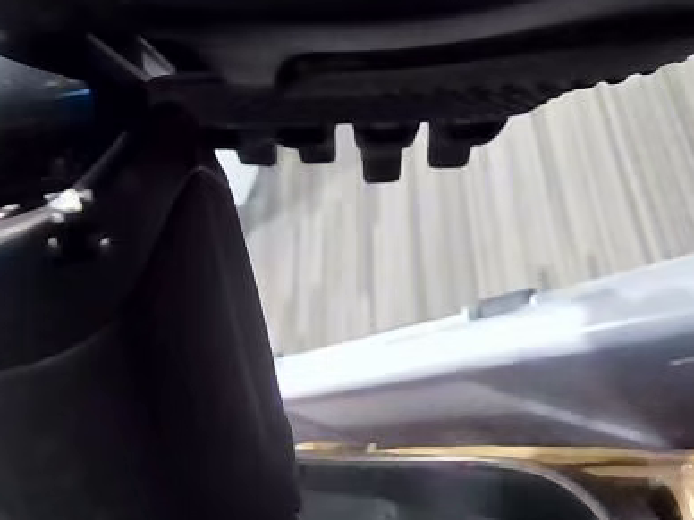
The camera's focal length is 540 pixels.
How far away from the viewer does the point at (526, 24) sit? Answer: approx. 6.2cm
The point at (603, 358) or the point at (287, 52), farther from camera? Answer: the point at (603, 358)
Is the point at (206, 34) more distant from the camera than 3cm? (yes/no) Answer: yes
